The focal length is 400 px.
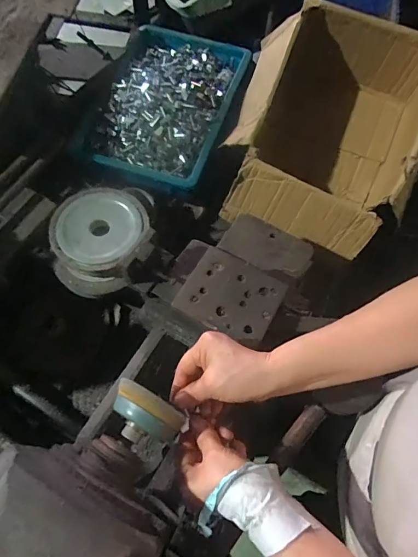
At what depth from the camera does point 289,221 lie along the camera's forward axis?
0.737 metres

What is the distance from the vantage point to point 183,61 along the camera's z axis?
0.804 m

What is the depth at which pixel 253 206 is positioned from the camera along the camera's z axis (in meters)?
0.729

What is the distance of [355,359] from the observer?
14.10 inches

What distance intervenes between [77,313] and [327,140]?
662mm

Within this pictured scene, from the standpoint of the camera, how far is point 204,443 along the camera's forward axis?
38.0 cm

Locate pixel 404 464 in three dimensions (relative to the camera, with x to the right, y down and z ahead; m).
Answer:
(0.148, 0.141, 0.303)

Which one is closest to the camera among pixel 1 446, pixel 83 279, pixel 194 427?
pixel 194 427

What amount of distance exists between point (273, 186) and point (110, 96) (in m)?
0.382

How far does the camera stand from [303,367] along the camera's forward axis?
0.360 m

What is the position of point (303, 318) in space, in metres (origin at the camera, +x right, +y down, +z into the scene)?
(0.117, 0.049, 0.493)

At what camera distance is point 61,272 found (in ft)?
2.174

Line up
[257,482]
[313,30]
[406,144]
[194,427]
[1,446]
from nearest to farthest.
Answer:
1. [257,482]
2. [194,427]
3. [1,446]
4. [313,30]
5. [406,144]

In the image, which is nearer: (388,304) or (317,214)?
(388,304)

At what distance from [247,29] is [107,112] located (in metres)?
0.501

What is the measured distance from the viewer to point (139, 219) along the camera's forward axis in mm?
678

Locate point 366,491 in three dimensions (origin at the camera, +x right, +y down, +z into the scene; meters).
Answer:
(0.161, 0.218, 0.409)

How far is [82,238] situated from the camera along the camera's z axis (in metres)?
0.658

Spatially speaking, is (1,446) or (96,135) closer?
(1,446)

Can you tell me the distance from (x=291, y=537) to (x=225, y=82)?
78.9cm

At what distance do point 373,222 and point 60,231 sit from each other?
517mm

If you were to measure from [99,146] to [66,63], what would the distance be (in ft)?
2.752
